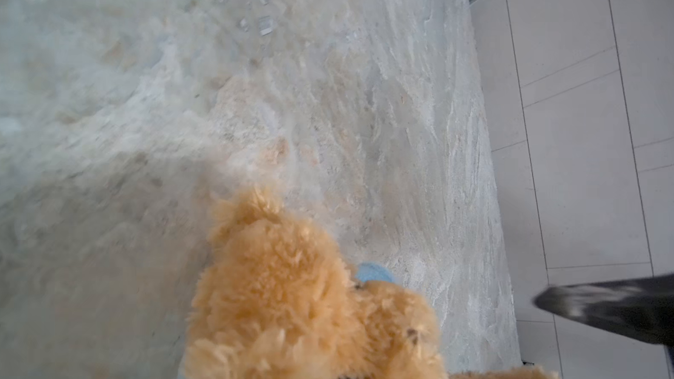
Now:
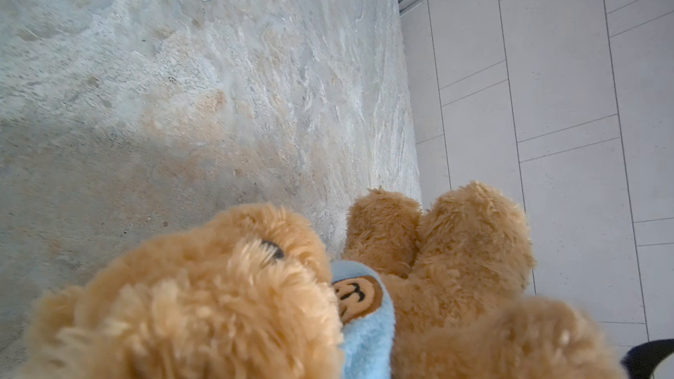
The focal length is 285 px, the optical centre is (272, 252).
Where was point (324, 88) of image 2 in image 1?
[393, 110]
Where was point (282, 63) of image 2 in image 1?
[347, 90]
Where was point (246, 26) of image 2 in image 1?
[308, 54]
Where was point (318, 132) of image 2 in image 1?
[388, 164]
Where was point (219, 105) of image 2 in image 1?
[281, 156]
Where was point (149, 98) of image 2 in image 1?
[204, 164]
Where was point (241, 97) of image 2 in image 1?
[304, 141]
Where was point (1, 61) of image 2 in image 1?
[36, 155]
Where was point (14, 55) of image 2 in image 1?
[52, 145]
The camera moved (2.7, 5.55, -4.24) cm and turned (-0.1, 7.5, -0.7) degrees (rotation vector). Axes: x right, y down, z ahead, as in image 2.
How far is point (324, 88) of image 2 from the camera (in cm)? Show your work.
Match in image 1: (393, 110)
Lens distortion: small, but non-square pixels can throw off triangulation
Depth ≈ 38.8 cm
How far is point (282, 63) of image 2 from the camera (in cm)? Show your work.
Match in image 1: (347, 90)
Lens distortion: small, but non-square pixels can throw off triangulation
Depth ≈ 32.7 cm
